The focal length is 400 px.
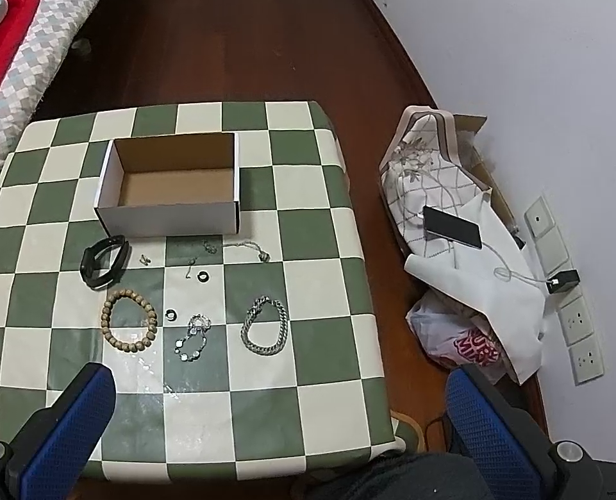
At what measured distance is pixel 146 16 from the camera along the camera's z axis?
1.591 meters

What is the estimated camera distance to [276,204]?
560mm

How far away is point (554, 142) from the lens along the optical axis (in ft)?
2.563

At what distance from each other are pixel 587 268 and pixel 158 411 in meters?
0.854

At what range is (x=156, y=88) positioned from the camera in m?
1.310

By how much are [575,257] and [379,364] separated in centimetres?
60.3

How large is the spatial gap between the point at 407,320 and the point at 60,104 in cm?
142.3

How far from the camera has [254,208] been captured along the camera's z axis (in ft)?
1.810

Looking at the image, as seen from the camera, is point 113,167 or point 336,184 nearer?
point 113,167

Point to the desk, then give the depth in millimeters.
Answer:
(335, 395), 438 millimeters

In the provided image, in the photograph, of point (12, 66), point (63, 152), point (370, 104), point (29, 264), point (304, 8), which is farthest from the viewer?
point (304, 8)

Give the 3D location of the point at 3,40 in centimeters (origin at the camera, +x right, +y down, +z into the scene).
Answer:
(-73.5, -52.3, 65.1)

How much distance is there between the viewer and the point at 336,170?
0.608 meters

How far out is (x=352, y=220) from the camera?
22.17 inches

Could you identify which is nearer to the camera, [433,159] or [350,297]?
[350,297]

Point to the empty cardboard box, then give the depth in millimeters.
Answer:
(168, 183), 552 millimeters

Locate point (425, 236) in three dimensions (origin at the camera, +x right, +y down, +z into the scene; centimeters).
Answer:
(27.4, -3.1, 89.5)

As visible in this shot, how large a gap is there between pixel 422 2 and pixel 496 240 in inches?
40.19

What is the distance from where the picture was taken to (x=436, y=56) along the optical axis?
50.01 inches
